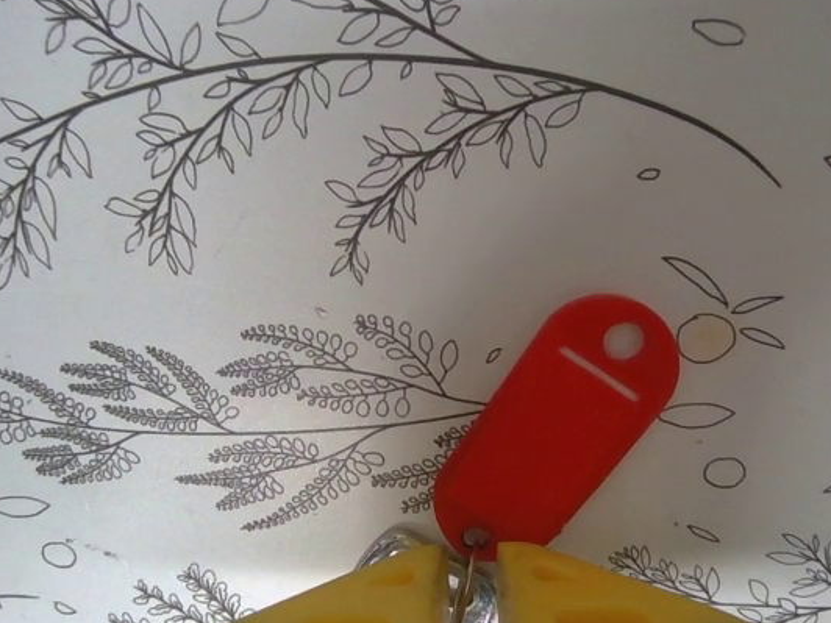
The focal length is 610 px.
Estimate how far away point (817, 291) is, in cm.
8.8
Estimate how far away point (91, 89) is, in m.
0.087
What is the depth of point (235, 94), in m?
0.086
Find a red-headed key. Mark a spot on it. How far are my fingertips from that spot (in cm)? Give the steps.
Where the fingertips would meet: at (473, 570), depth ~ 9.3 cm
Red-headed key: at (594, 378), depth ~ 9.0 cm
Ahead = object depth - fingertip depth = 9.0 - 9.3 = -0.3 cm
Right of the fingertips ~ 1.8 cm
Down from the fingertips ~ -3.0 cm
Total distance = sqrt(ahead**2 + right**2 + down**2) = sqrt((-0.3)**2 + 1.8**2 + (-3.0)**2) = 3.5 cm
